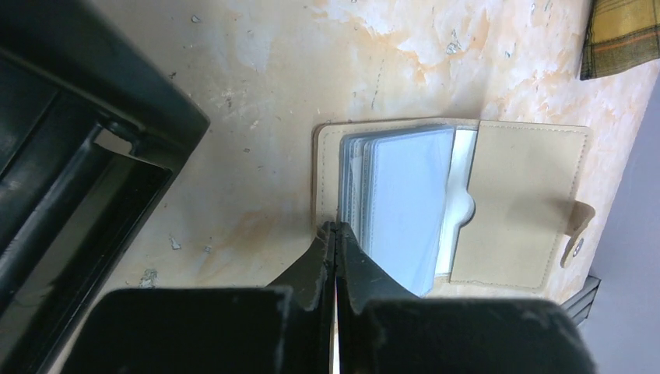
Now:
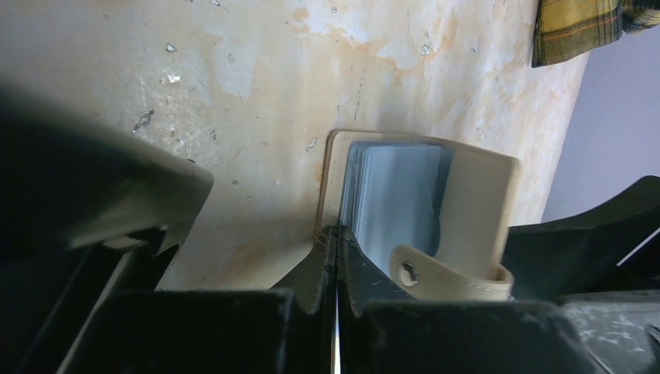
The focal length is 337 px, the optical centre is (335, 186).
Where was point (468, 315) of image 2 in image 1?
on the gripper
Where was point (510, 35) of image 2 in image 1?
[553, 43]
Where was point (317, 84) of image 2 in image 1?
[334, 68]
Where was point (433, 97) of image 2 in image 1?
[460, 97]
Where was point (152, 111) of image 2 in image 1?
[175, 73]
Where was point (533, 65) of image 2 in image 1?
[582, 78]
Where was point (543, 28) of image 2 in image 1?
[594, 39]
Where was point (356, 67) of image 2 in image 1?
[374, 56]
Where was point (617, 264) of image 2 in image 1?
out of view
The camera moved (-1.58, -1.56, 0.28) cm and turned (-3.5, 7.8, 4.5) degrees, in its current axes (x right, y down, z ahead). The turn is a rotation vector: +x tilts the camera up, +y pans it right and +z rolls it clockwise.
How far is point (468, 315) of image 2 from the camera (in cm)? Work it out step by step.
Same point in image 1: it moves with the camera, so can't triangulate
Estimated depth ≈ 3.1 cm
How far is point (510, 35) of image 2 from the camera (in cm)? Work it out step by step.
Same point in image 1: (553, 43)
Lens distortion: small
With the camera's turn undone = (553, 43) rotated by (3.5, -7.8, -4.5) degrees = (486, 15)
Parallax in x = 486 - 510 = -24 px
Pixels from centre = 486 - 335 = 151 px
Depth = (focal length × move right - pixels from centre × move ahead) / parallax = (337 × (-1.58) - 151 × 0.28) / (-24) = (-532.46 - 42.28) / (-24) = -574.74 / (-24) = 23.9 cm
